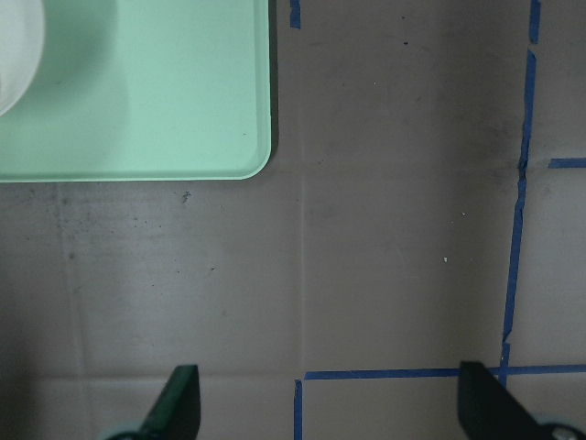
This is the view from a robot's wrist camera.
What left/right and up/down correction puts the pale green tray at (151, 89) dead ahead of the jaws?

15.4 centimetres to the left, then 15.9 centimetres up

Give me the depth of the pale green tray.

Around 41.4 centimetres

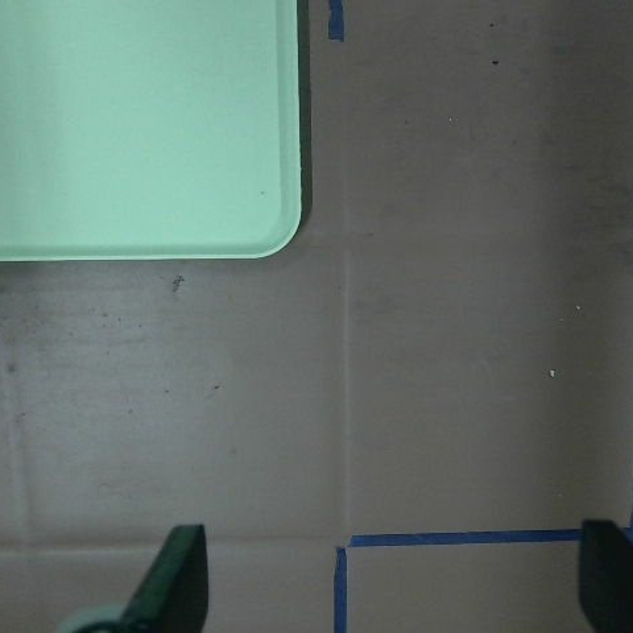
What left/right and up/down correction puts the pale green tray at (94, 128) dead ahead of the jaws?

18.2 centimetres to the left, then 15.8 centimetres up

Give me the depth of the pale green tray.

Around 41.0 centimetres

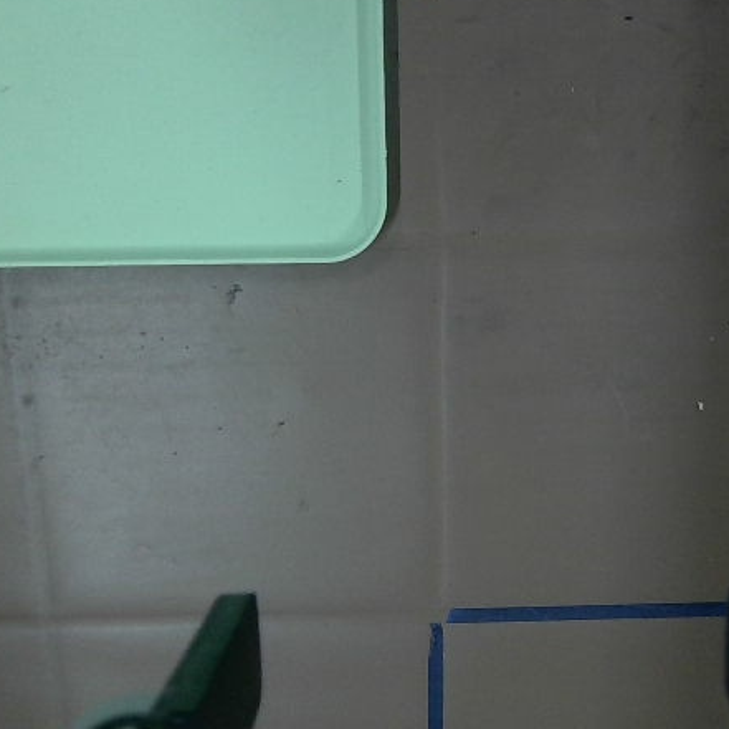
What left/right and up/down correction puts the pale green tray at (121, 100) dead ahead of the jaws?

18.2 centimetres to the left, then 15.8 centimetres up

Give me the depth of the pale green tray.

Around 41.5 centimetres

